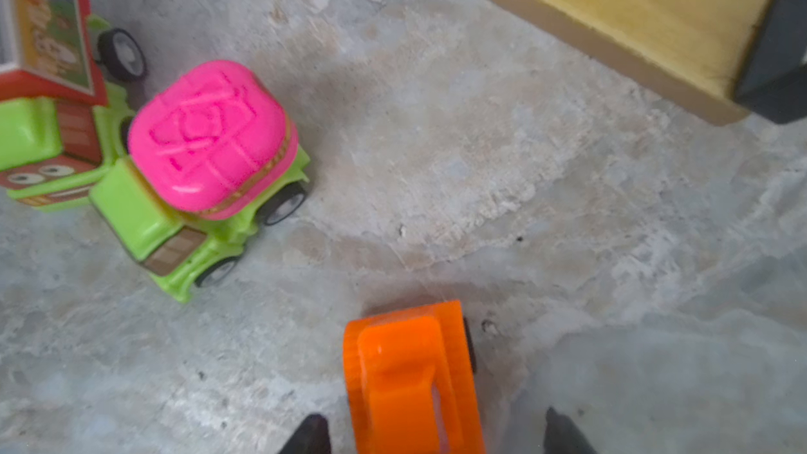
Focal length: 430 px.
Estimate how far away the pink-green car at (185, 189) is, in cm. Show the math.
Real size ≈ 4.1 cm
Edges: (125, 246), (278, 103)
Size in the image = √((278 − 125)² + (246 − 103)²) = 209 px
Depth = focal length × real size ÷ size in the image = 430 × 4.1 ÷ 209 = 8.4 cm
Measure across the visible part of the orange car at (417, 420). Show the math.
Real size ≈ 2.8 cm
Edges: (354, 431), (478, 411)
Size in the image = √((478 − 354)² + (431 − 411)²) = 126 px
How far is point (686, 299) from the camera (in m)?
0.115
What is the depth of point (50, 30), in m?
0.095
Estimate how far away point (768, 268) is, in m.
0.115
